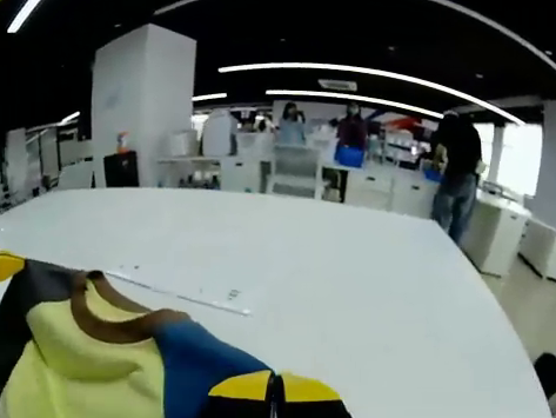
For the log: distance between the surface at (x=270, y=168) and the surface at (x=428, y=318)?
Answer:
roughly 2019 millimetres
camera to the surface at (x=374, y=240) distance pls
Answer:
roughly 554 millimetres
Give me the range from the camera to the surface at (x=270, y=168).
Answer:
roughly 2225 millimetres
